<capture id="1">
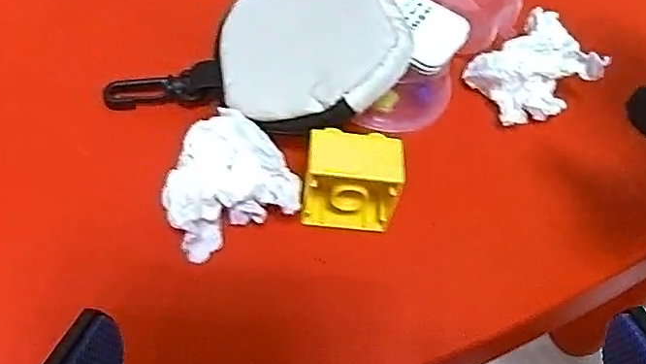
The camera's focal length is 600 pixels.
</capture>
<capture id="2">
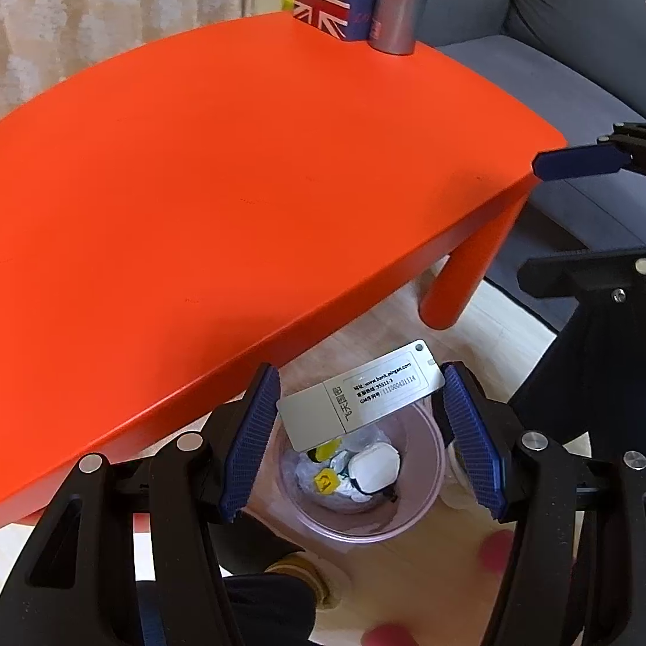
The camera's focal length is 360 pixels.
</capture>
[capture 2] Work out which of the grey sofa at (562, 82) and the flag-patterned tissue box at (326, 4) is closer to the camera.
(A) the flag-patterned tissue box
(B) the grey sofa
(A)
